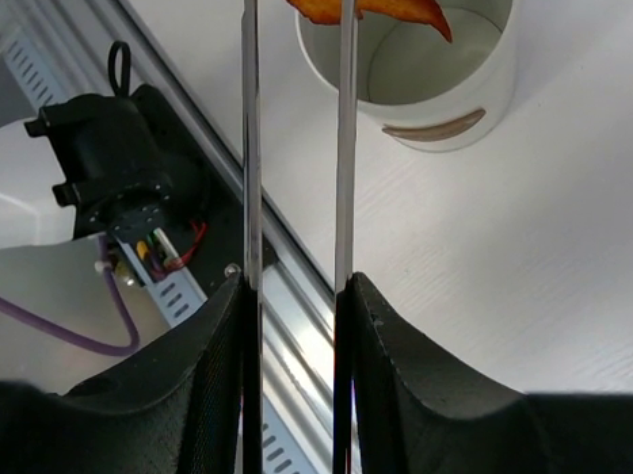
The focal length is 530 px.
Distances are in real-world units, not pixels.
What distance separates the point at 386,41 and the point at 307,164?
0.362 ft

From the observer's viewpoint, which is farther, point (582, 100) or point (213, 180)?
point (213, 180)

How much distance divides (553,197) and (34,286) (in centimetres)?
47.2

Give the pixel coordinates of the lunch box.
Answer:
(420, 29)

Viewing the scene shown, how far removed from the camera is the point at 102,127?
1.061 feet

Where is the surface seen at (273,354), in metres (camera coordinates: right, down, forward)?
(-0.035, 0.093, 0.430)

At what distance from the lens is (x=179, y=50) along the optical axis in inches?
17.92

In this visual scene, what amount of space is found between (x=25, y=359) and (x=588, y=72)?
0.555 m

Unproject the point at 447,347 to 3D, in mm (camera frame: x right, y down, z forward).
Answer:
(93, 78, 383)

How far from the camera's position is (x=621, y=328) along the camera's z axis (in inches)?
13.56

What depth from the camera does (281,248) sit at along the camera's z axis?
0.425 metres

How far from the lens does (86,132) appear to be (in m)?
0.319

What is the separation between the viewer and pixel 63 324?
0.506 m

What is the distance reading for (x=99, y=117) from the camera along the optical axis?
32.6 cm

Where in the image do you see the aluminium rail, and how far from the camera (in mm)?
[285,286], 425 mm

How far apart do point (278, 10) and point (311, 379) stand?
11.67 inches

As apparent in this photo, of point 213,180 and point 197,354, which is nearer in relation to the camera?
point 197,354

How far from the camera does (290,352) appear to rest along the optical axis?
16.72 inches
